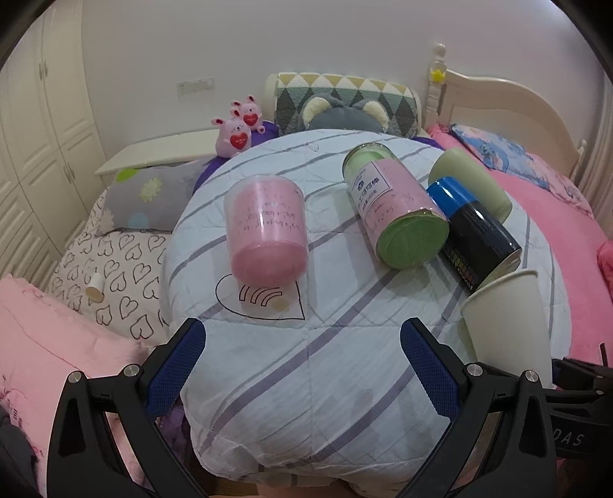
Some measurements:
(1) Need depth of the surface at <154, 212> from the camera. (in mm)
Solution: The surface at <154, 212> lies at roughly 813 mm from the camera.
(2) Checking: how far is the surface at <365, 240> from my camera right now, in mm?
Solution: The estimated depth of the surface at <365, 240> from the camera is 217 mm.
(3) how far away is the surface at <154, 212> from the surface at <365, 240>
(in mm)
Solution: The distance from the surface at <365, 240> to the surface at <154, 212> is 894 mm.
(4) Compare the depth of the surface at <373, 326> and the surface at <208, 180>; which is closer to the camera?
Solution: The nearer to the camera, of the surface at <373, 326> and the surface at <208, 180>, is the surface at <373, 326>.
(5) How do the surface at <428, 163> and the surface at <292, 264> compare, which is closer to the camera?
Solution: Between the surface at <428, 163> and the surface at <292, 264>, the one more in the foreground is the surface at <292, 264>.
(6) what is distance between the surface at <373, 326> and the surface at <208, 180>
(in mm)
Solution: Between the surface at <373, 326> and the surface at <208, 180>, the distance is 278 mm.
(7) how far away is the surface at <258, 67> from the camera in this shot
(in mm)
Solution: The surface at <258, 67> has a depth from the camera of 916 mm.
(8) How far does the surface at <428, 163> sit from the surface at <258, 67>, in mm?
Solution: The distance separating the surface at <258, 67> and the surface at <428, 163> is roughly 1051 mm.
